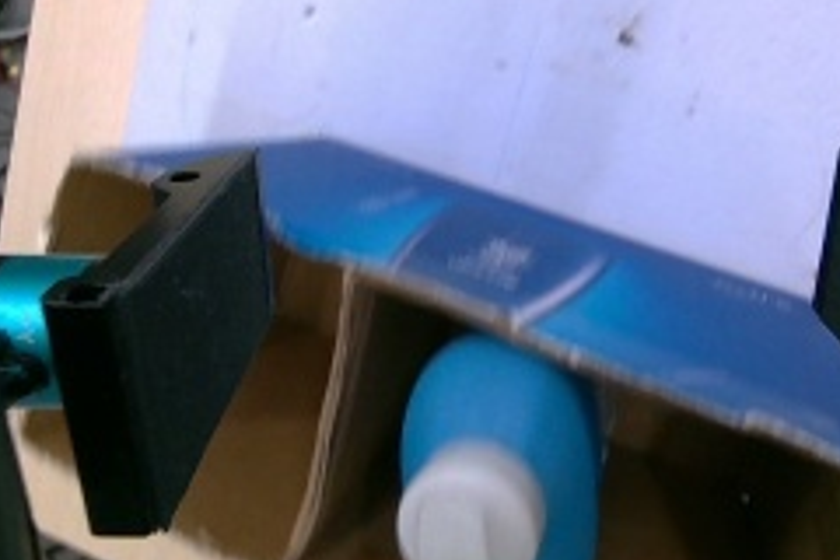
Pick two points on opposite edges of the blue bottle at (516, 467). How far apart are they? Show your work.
Real span: about 5.0 cm
Edge pixels: (399, 463), (598, 471)
Span in pixels = sqrt((598 - 399)^2 + (471 - 463)^2) = 199 px
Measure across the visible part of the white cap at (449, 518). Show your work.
Real span: about 3.3 cm
Edge pixels: (397, 518), (544, 518)
Span in pixels = 544 - 397 = 147 px
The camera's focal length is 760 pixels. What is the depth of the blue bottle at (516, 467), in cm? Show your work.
Distance = focal length * real span / span in pixels = 760 * 5.0 / 199 = 19.1 cm
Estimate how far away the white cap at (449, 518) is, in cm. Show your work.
Distance = focal length * real span / span in pixels = 760 * 3.3 / 147 = 17.1 cm
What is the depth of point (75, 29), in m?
0.42
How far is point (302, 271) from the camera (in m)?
0.39
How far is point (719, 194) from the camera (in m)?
0.33
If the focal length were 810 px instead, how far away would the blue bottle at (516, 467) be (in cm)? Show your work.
Distance = focal length * real span / span in pixels = 810 * 5.0 / 199 = 20.4 cm
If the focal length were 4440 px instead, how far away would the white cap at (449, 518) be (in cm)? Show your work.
Distance = focal length * real span / span in pixels = 4440 * 3.3 / 147 = 99.7 cm
